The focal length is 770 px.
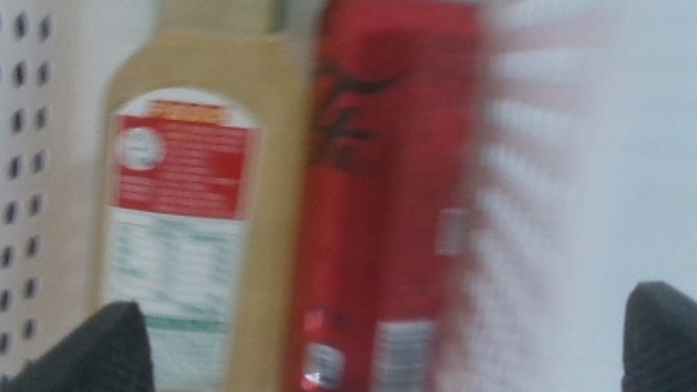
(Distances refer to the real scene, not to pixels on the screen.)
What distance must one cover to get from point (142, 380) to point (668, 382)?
0.07 meters

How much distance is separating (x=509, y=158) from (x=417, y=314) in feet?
0.25

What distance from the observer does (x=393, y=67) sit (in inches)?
9.34

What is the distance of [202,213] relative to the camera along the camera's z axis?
0.22m

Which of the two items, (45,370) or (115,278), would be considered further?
(115,278)

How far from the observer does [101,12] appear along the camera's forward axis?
0.28 metres

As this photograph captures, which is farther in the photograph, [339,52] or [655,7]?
[655,7]

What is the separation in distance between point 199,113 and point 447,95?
7.8 cm

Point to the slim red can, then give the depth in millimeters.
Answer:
[387, 207], 244 millimeters

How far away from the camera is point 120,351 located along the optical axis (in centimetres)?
10.7

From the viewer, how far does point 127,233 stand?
0.22m

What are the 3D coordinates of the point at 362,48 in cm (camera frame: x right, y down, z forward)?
(0.4, -4.6, 23.7)

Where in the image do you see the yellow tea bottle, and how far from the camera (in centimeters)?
(190, 172), 22.1 centimeters

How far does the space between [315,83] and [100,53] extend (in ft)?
0.29

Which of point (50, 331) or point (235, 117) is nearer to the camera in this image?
point (235, 117)

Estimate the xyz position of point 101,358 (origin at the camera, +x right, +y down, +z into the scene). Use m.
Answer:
(-0.031, 0.021, 0.102)

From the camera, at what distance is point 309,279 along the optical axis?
250mm

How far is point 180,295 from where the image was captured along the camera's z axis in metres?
0.23

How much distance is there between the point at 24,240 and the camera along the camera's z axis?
26.8 centimetres
